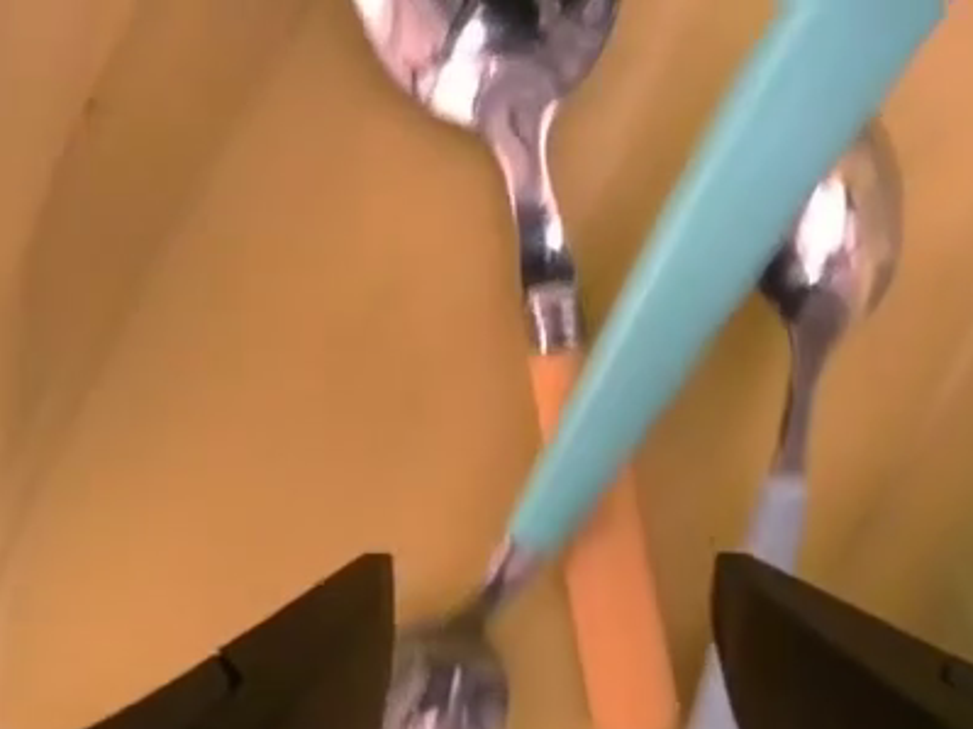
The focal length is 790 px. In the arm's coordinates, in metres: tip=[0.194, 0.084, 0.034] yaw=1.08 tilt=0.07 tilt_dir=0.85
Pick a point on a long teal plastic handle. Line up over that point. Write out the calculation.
Long teal plastic handle: at (818, 74)
Where the gripper would land: (535, 495)
Offset right in the picture ≈ 0.036 m
Offset up in the picture ≈ 0.066 m
Picture right, in the arm's axes = (cos(yaw), sin(yaw)) = (cos(1.08), sin(1.08)) = (0.471, 0.882)
Picture up, in the arm's axes = (-sin(yaw), cos(yaw)) = (-0.882, 0.471)
Move = offset right × picture right + offset up × picture up = 0.036 × (0.471, 0.882) + 0.066 × (-0.882, 0.471) = (-0.041, 0.063) m
Goal = tip + move = (0.194, 0.084) + (-0.041, 0.063) = (0.153, 0.147) m
Length of the move = √((-0.041)² + 0.063²) = 0.075 m
Lined up before moving (within 0.02 m)? 0.075 ≥ 0.02, so no
